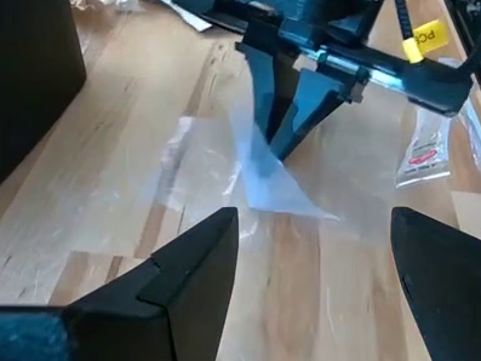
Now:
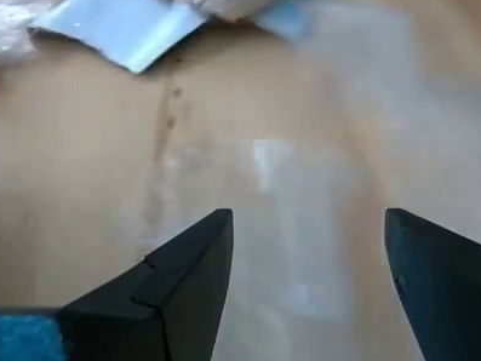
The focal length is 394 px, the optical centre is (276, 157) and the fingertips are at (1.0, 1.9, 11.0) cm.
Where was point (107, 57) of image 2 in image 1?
[183, 18]
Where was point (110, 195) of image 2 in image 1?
[172, 89]
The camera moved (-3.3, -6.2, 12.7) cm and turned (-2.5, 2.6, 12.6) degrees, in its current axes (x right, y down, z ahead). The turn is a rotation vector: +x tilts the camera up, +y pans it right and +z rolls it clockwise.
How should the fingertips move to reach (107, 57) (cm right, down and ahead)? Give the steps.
Match in image 1: (183, 18)
Lens distortion: small
With the camera's turn undone = (183, 18) rotated by (2.5, -2.6, -12.6) degrees = (131, 23)
Parallax in y = 23 − 57 = -34 px
Pixels from centre = 23 − 157 = -134 px
Depth = (focal length × move down − pixels from centre × move ahead) / parallax = (394 × (-6.2) − (-134) × 12.7) / (-34) = (-2442.8 − (-1701.8)) / (-34) = -741 / (-34) = 21.8 cm
Right of the camera ≈ -9.5 cm
Down from the camera ≈ -5.6 cm
From the fingertips = (right, down, depth) − fingertips = (-9.5, -5.6, 21.8) − (1.0, 1.9, 11.0) = (-10.5, -7.5, 10.8) cm
Is that point where the fingertips would close? no
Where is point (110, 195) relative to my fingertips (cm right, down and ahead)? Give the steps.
Match in image 1: (172, 89)
Lens distortion: small
With the camera's turn undone = (172, 89) rotated by (2.5, -2.6, -12.6) degrees = (137, 97)
Parallax in y = 97 − 195 = -98 px
Pixels from centre = 97 − 157 = -60 px
Depth = (focal length × move down − pixels from centre × move ahead) / parallax = (394 × (-6.2) − (-60) × 12.7) / (-98) = (-2442.8 − (-762)) / (-98) = -1680.8 / (-98) = 17.2 cm
Right of the camera = (x − centre x) × depth / focal length = (110 − 276) × 17.2 / 394 = -7.2 cm
Down from the camera = (y − centre y) × depth / focal length = (195 − 157) × 17.2 / 394 = 1.7 cm
From the fingertips = (right, down, depth) − fingertips = (-7.2, 1.7, 17.2) − (1.0, 1.9, 11.0) = (-8.2, -0.2, 6.2) cm
Is that point where the fingertips would close? no
